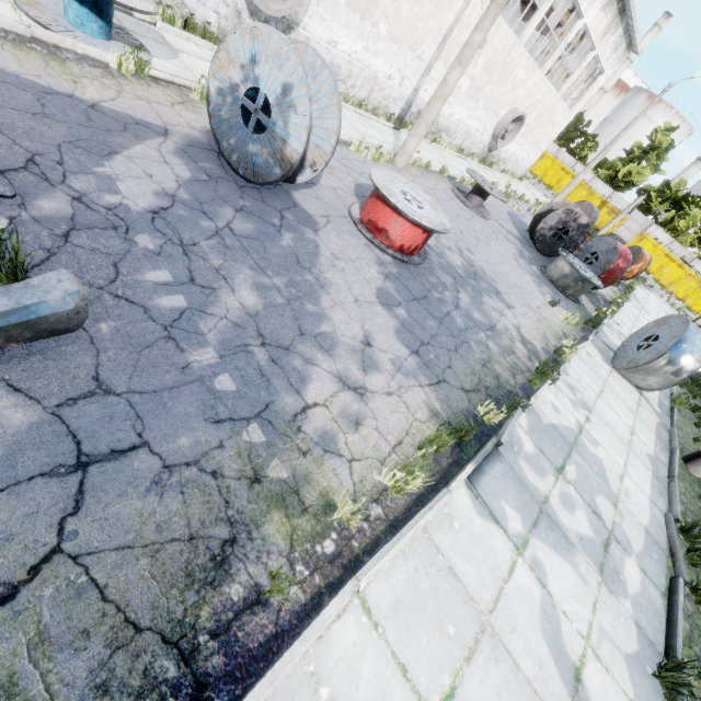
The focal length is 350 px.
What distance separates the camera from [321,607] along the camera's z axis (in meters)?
2.67

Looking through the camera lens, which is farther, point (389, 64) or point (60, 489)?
point (389, 64)

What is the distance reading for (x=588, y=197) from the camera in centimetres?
3822

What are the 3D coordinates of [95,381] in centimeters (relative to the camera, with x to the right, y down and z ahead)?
(-207, 25, 285)

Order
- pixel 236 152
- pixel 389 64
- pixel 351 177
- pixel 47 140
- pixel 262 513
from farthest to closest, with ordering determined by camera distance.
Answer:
pixel 389 64
pixel 351 177
pixel 236 152
pixel 47 140
pixel 262 513

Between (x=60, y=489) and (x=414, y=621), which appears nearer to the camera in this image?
(x=60, y=489)

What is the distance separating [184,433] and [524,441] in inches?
192

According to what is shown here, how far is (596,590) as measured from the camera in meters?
4.26

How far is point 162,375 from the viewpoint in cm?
317

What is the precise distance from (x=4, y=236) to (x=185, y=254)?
1.57 m

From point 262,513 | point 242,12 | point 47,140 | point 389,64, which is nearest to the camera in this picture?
point 262,513

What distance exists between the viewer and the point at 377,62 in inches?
535

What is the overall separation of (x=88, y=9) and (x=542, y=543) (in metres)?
11.1

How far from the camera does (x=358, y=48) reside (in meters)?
12.7

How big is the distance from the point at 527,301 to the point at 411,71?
1173cm

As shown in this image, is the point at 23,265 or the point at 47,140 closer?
the point at 23,265

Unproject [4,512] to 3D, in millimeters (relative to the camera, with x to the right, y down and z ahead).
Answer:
(-2097, 980, 2127)

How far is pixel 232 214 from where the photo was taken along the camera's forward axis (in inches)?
209

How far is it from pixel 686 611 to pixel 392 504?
4.94m

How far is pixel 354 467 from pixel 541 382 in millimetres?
5209

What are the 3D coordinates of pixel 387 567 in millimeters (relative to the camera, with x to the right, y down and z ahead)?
(326, 1934, 3117)

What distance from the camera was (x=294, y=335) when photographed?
4.34 meters

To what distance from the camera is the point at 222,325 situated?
12.7 feet
